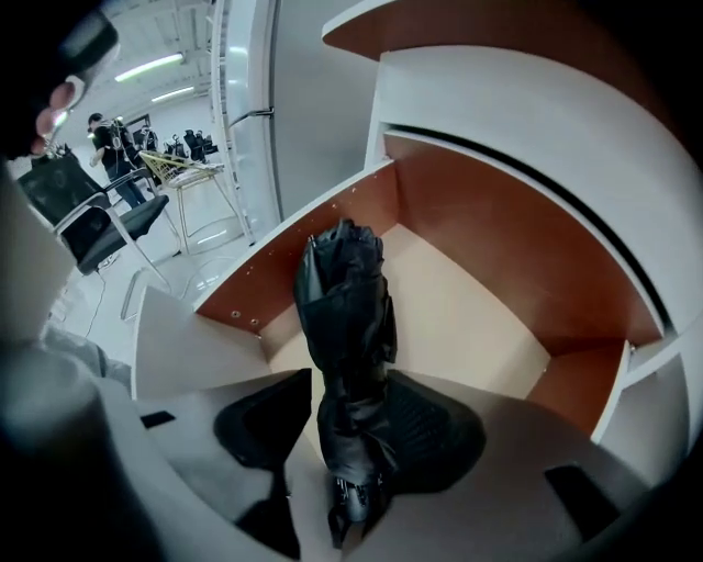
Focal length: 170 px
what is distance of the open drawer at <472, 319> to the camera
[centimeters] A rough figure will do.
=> 15 cm
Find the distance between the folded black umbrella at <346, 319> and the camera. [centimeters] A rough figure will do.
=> 11 cm
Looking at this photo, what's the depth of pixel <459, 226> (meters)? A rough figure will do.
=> 0.15 m
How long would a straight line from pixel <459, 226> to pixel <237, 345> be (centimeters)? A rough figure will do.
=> 27 cm
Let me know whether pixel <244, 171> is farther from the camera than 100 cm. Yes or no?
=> No
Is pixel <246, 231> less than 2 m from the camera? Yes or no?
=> Yes
